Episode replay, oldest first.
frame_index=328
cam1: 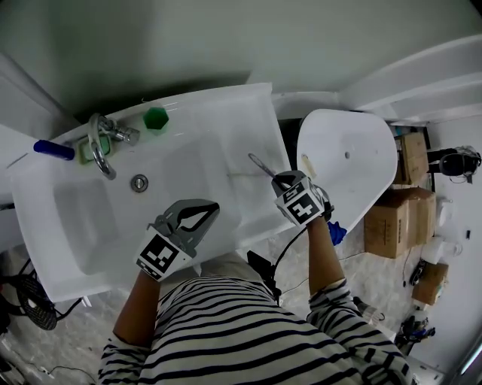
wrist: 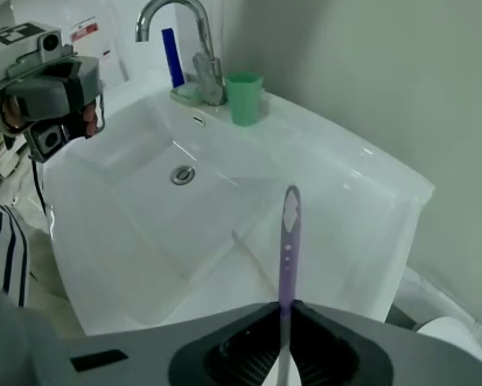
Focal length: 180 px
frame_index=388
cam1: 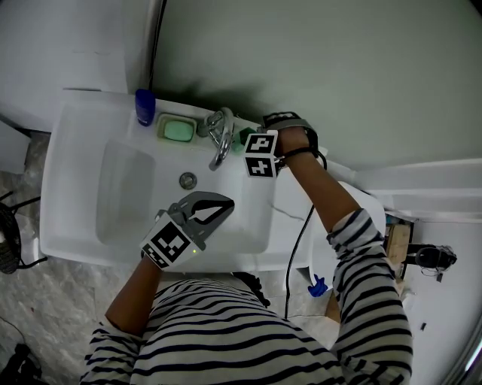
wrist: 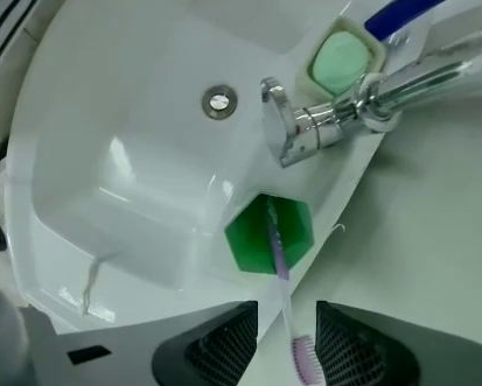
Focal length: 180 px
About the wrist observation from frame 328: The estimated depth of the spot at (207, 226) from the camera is 39 centimetres.
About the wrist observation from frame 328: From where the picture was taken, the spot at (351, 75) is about 32 centimetres away.
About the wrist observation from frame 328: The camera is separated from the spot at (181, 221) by 40 centimetres.
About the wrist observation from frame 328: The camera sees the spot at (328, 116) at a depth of 42 centimetres.
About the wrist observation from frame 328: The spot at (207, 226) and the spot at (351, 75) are 47 centimetres apart.
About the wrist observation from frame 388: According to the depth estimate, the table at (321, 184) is 18 centimetres from the camera.
